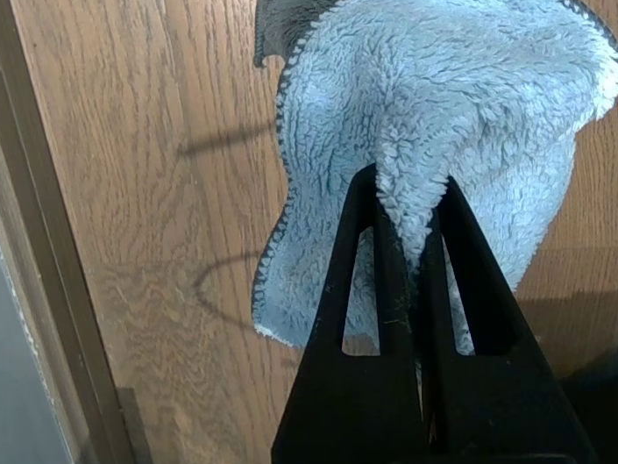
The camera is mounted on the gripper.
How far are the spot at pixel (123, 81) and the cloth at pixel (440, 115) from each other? about 0.39 metres
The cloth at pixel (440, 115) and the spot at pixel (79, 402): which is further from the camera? the spot at pixel (79, 402)
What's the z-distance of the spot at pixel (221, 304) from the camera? about 0.55 metres
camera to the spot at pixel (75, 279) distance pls about 0.53 metres
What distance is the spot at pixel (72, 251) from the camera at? about 0.52 metres
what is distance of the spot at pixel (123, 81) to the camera about 0.46 metres
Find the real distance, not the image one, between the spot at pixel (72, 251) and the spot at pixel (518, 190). about 0.46 metres
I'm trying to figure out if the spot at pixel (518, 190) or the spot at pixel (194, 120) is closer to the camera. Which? the spot at pixel (518, 190)
